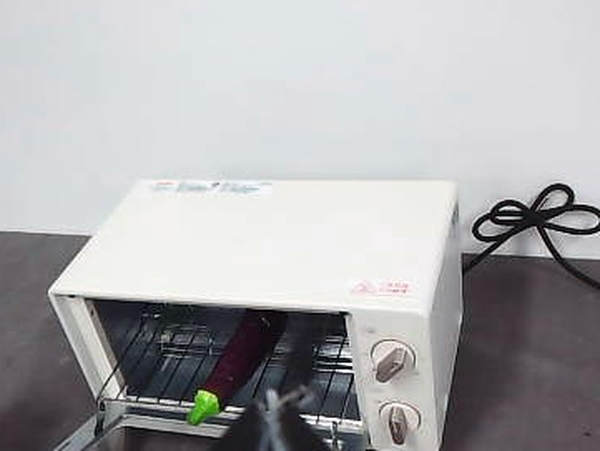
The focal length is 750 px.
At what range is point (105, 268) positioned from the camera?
706 mm

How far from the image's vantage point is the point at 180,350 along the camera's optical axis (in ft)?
2.77

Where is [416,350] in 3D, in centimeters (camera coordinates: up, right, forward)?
(-10.3, 9.6, 61.6)

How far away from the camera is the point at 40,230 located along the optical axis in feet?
3.84

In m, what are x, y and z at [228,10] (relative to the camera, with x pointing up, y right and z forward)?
(0.252, -0.085, 0.900)

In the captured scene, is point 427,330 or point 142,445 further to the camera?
point 142,445

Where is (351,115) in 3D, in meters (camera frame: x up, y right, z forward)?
(0.134, 0.063, 0.929)

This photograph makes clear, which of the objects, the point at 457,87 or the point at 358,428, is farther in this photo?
the point at 457,87

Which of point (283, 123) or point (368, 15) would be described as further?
point (283, 123)

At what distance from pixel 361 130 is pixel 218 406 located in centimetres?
41.4

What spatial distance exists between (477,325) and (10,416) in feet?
1.79

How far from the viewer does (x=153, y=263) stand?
0.70m

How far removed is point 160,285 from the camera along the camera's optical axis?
67.0 cm

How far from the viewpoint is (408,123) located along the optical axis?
2.999 feet

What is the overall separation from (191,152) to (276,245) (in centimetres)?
36.4

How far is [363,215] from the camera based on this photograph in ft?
2.37

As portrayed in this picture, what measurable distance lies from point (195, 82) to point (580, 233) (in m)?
0.51

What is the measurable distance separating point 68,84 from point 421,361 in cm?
64.5

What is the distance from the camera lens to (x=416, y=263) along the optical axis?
64.7 cm

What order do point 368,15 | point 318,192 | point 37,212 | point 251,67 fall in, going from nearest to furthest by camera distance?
1. point 318,192
2. point 368,15
3. point 251,67
4. point 37,212

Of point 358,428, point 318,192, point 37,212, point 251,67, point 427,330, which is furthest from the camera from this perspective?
point 37,212

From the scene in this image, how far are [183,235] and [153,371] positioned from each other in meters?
0.18

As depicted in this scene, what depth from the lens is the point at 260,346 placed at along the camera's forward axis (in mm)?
715
